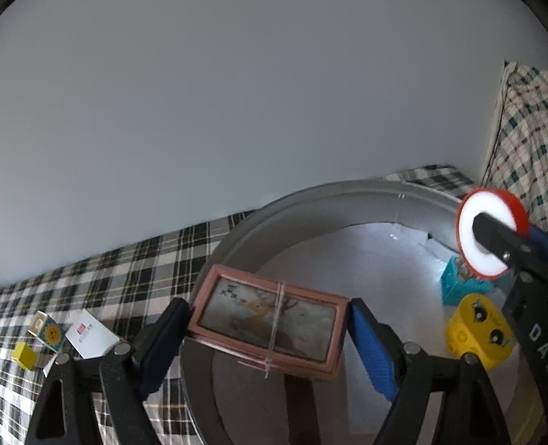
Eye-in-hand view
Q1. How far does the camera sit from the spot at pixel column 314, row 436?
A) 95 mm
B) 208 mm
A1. A

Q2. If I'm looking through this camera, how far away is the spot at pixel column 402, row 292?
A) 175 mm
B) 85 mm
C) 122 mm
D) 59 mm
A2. A

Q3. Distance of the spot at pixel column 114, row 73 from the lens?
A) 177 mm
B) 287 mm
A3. A

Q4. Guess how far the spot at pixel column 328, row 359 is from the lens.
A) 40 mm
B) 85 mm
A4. B

